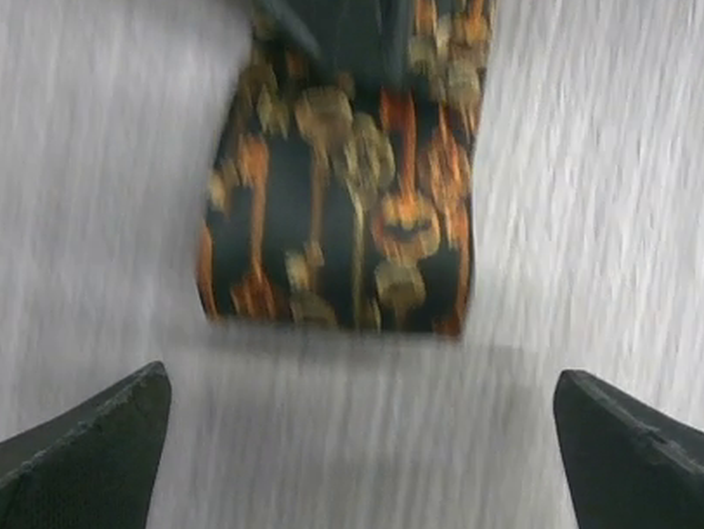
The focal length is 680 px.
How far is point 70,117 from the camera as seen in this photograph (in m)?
0.16

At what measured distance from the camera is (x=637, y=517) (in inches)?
4.03

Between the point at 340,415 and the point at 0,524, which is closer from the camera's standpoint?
the point at 0,524

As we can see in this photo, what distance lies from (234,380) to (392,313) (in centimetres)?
4.2

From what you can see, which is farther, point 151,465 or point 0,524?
point 151,465

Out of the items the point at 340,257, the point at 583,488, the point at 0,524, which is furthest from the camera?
the point at 340,257

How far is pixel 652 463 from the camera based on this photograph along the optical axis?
9.7 centimetres

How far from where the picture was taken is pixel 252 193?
150 mm

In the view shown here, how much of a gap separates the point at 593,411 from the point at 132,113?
0.12 meters

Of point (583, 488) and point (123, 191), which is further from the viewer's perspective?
point (123, 191)

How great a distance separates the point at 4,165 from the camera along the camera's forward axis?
0.16m

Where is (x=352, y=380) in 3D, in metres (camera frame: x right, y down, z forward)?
(0.000, 0.028, 0.164)

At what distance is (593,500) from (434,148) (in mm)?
79

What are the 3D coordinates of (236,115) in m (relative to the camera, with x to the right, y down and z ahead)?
(-0.026, -0.033, 0.155)

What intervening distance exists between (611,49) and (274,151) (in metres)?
0.09

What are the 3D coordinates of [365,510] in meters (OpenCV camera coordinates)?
(0.003, 0.061, 0.164)

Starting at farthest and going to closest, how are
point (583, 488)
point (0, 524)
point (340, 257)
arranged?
1. point (340, 257)
2. point (583, 488)
3. point (0, 524)

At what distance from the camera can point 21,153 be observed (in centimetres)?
16.2

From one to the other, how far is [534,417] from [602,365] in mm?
21

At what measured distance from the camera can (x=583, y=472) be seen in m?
0.13

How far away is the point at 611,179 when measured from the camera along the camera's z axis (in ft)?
0.54

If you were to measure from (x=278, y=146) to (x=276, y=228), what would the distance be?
0.059 ft

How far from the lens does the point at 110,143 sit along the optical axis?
6.40 inches
